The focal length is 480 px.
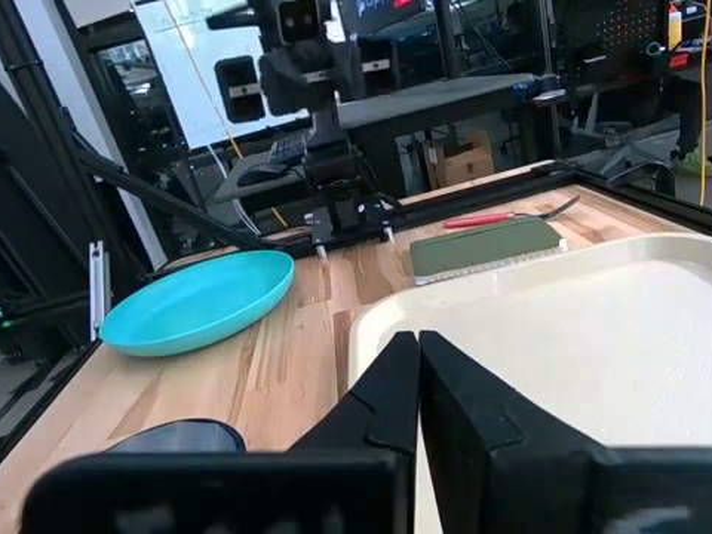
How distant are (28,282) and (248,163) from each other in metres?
1.734

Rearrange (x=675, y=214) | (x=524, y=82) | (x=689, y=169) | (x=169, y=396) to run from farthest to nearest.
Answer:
(x=689, y=169)
(x=524, y=82)
(x=675, y=214)
(x=169, y=396)

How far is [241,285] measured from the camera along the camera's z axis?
2.137 ft

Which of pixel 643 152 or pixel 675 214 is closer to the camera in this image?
pixel 675 214

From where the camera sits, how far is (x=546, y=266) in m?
0.456

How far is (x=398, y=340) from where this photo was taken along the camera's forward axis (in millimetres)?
97

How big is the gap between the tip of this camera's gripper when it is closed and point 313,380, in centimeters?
34.1

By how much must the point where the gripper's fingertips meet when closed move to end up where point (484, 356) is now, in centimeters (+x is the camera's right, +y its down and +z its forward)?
(9.0, 5.5, 27.9)

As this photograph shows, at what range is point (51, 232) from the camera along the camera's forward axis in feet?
8.828

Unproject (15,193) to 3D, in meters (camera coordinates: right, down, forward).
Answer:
(-1.761, -0.381, 2.540)

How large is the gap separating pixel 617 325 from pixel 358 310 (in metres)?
0.264

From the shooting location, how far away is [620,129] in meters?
3.062

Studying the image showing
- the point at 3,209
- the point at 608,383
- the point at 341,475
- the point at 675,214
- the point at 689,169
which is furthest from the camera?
the point at 689,169

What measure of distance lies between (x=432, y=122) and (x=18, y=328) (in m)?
0.877

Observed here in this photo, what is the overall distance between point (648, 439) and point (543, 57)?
3.681 meters

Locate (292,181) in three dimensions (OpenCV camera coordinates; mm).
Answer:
(-138, -190, 1072)

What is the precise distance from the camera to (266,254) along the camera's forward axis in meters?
0.656

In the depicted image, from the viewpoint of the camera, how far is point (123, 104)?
3445mm

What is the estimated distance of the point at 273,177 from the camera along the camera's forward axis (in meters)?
1.079

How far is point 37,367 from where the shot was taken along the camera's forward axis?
2.705 metres

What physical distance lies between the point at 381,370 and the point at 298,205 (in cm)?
104.7

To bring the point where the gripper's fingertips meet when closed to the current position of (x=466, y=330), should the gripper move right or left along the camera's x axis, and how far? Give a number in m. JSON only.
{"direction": "right", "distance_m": 0.086}

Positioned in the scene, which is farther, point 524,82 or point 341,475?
point 524,82

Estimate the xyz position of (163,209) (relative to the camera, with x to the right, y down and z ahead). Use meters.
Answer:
(-0.282, -0.084, 0.716)

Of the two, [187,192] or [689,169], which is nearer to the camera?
[689,169]

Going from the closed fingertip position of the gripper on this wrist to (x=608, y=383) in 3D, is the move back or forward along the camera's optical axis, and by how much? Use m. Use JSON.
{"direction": "forward", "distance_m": 0.216}

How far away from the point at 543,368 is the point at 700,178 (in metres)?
2.725
